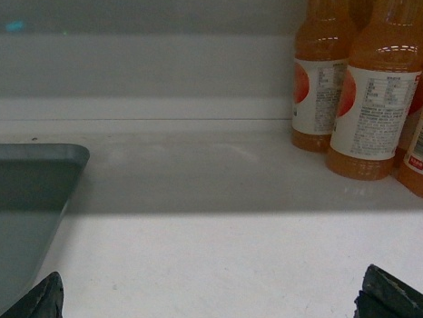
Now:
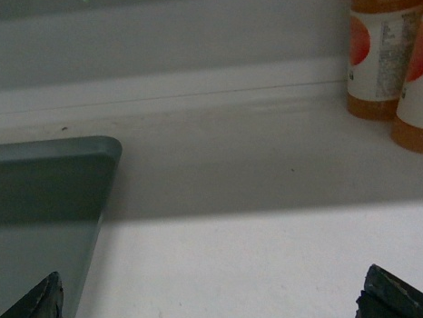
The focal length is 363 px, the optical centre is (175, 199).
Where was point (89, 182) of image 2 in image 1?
[55, 181]
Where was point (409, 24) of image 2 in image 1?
[339, 72]
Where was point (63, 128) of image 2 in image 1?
[34, 138]
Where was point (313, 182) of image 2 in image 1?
[258, 194]
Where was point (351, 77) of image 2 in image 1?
[295, 113]
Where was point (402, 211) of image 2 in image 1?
[330, 218]
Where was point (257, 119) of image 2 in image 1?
[214, 144]
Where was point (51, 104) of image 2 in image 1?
[23, 115]
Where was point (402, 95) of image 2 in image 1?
[334, 129]
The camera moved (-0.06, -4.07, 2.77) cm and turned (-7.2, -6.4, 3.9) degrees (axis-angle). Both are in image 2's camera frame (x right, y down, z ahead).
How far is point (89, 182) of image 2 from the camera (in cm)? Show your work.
Match in image 1: (55, 181)
Lens distortion: small
With the camera's turn undone = (55, 181) rotated by (7.2, 6.4, -3.9) degrees = (95, 143)
Disparity in y = 143 − 182 = -39 px
Pixels from centre = 143 − 199 = -56 px
Depth = (focal length × move down − pixels from centre × move ahead) ÷ disparity = (363 × (-4.07) − (-56) × 2.77) ÷ (-39) = (-1477.41 − (-155.12)) ÷ (-39) = -1322.29 ÷ (-39) = 33.9 cm
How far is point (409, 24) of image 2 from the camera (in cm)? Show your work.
Match in image 1: (339, 72)
Lens distortion: small
With the camera's turn undone = (339, 72) rotated by (7.2, 6.4, -3.9) degrees = (390, -6)
Disparity in y = -6 − 24 = -30 px
Pixels from centre = -6 − 199 = -205 px
Depth = (focal length × move down − pixels from centre × move ahead) ÷ disparity = (363 × (-4.07) − (-205) × 2.77) ÷ (-30) = (-1477.41 − (-567.85)) ÷ (-30) = -909.56 ÷ (-30) = 30.3 cm
